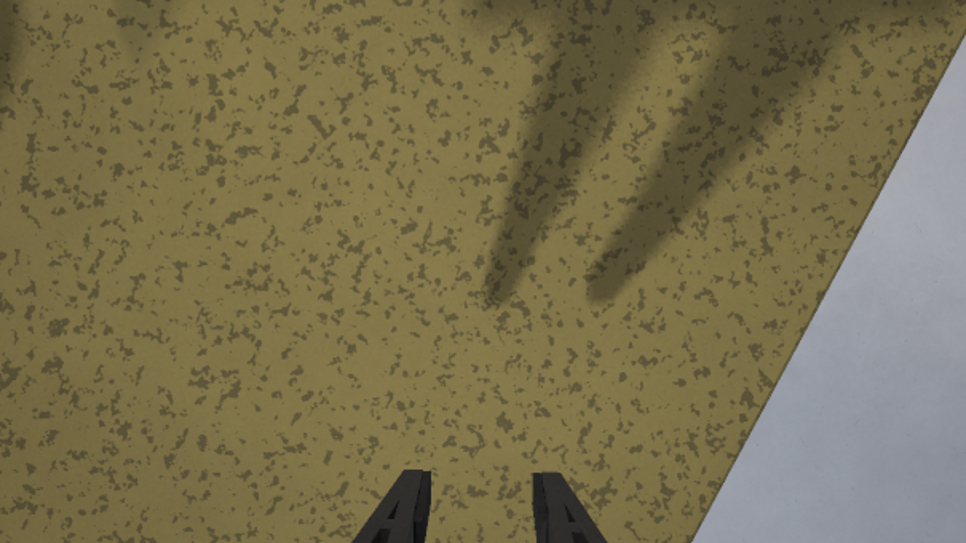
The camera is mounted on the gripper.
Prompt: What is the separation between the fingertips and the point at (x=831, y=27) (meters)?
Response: ~0.139 m

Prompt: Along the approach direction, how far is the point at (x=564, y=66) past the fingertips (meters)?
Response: ~0.044 m

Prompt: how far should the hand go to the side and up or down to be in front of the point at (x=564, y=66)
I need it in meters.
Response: right: 0.020 m and up: 0.087 m

